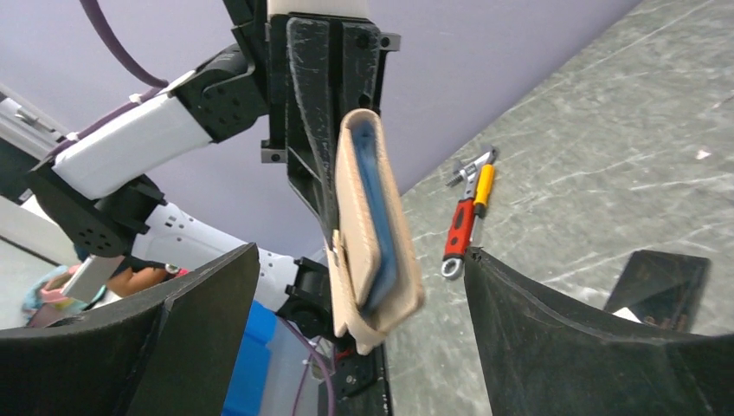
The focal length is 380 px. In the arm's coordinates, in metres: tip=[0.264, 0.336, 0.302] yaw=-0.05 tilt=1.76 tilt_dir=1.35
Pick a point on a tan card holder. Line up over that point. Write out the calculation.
Tan card holder: at (381, 324)
Where the gripper would land: (359, 253)
Error right in the picture: about -0.010 m (measured parallel to the ground, though from here the point appears right of the landing spot)
Error up in the picture: about -0.015 m
Picture right, in the arm's axes = (cos(yaw), sin(yaw)) = (cos(-0.05), sin(-0.05)) = (0.999, -0.050)
Picture up, in the arm's axes = (-sin(yaw), cos(yaw)) = (0.050, 0.999)
Move = error right * picture right + error up * picture up = -0.010 * (0.999, -0.050) + (-0.015) * (0.050, 0.999) = (-0.011, -0.014) m
New position = tip + move = (0.264, 0.336) + (-0.011, -0.014) = (0.253, 0.322) m
Length of the move = sqrt((-0.011)^2 + (-0.014)^2) = 0.018 m
Already lined up (within 0.02 m)? 0.018 < 0.02, so yes
